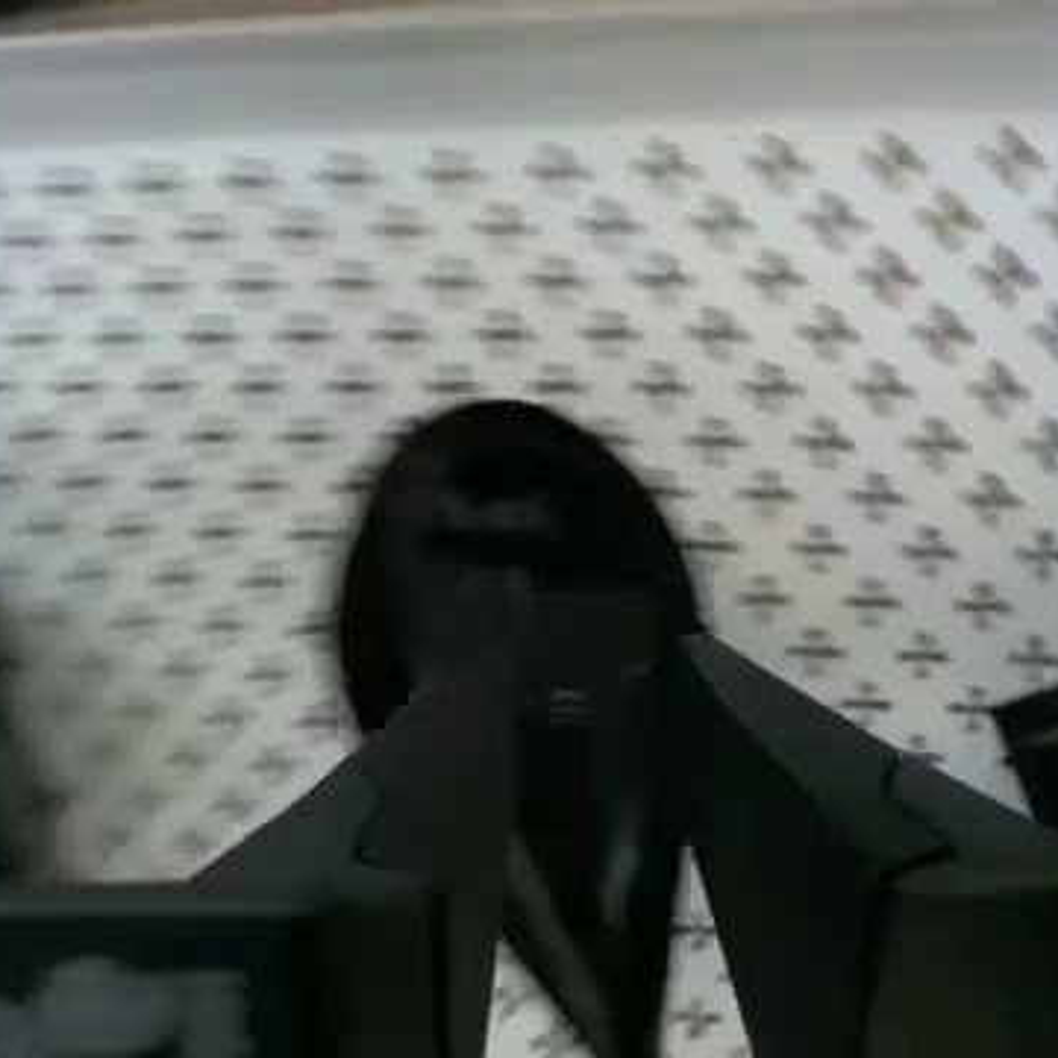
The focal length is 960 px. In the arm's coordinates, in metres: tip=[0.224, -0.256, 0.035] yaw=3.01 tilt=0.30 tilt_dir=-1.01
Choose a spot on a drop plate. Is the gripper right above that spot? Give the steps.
Drop plate: at (512, 545)
Spot straight below the gripper: (631, 640)
Error right in the image ≈ -0.017 m
Error up in the image ≈ 0.012 m
Image right, in the arm's axes = (cos(yaw), sin(yaw)) = (cos(3.01), sin(3.01)) = (-0.991, 0.131)
Image up, in the arm's axes = (-sin(yaw), cos(yaw)) = (-0.131, -0.991)
Move = error right * image right + error up * image up = -0.017 * (-0.991, 0.131) + 0.012 * (-0.131, -0.991) = (0.015, -0.014) m
New position = tip + move = (0.224, -0.256) + (0.015, -0.014) = (0.239, -0.270) m
Length of the move = sqrt(0.015^2 + (-0.014)^2) = 0.021 m
Lined up (within 0.02 m)? 0.021 >= 0.02, so no
